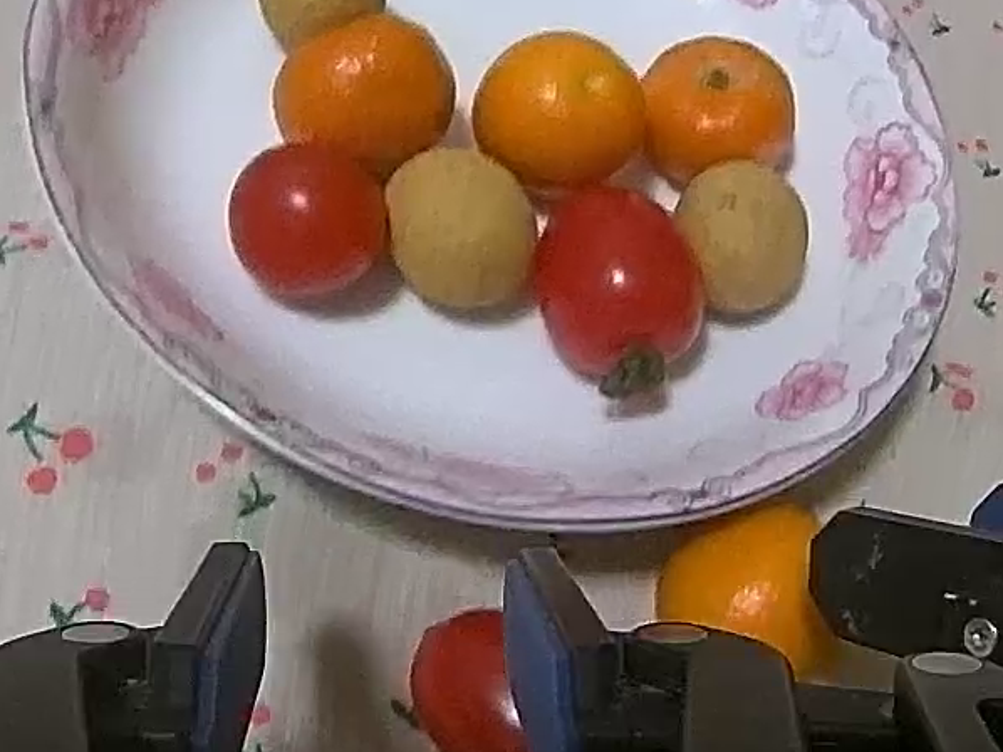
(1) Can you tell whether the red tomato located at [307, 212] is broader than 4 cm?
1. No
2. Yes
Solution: 1.
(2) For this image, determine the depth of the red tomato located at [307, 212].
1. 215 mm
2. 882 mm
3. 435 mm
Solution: 1.
